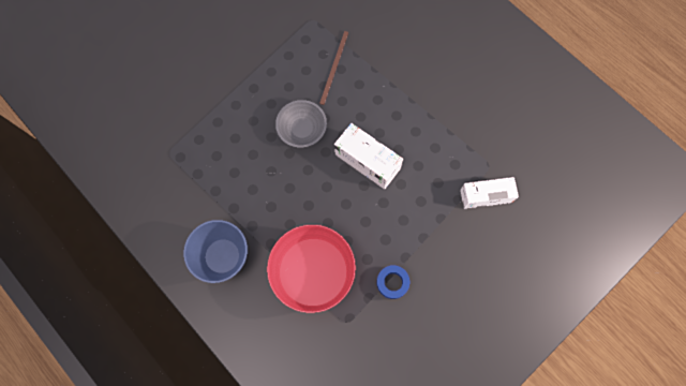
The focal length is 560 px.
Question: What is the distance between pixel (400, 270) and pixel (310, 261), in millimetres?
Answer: about 155 millimeters

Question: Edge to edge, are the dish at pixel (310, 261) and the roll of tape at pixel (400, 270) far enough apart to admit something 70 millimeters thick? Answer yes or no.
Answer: no

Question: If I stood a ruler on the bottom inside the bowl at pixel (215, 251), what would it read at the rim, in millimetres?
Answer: about 50 millimeters

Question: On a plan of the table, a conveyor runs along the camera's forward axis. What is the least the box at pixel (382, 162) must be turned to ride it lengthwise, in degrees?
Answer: about 51 deg

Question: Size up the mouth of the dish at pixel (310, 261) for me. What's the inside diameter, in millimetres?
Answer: about 141 millimeters

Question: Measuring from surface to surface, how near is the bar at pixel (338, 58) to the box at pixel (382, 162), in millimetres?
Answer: about 78 millimeters

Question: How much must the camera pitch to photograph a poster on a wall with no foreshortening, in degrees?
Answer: about 74 deg

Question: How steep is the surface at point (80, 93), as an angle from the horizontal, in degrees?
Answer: about 0 deg

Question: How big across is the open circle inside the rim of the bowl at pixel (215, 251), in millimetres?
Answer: about 99 millimeters

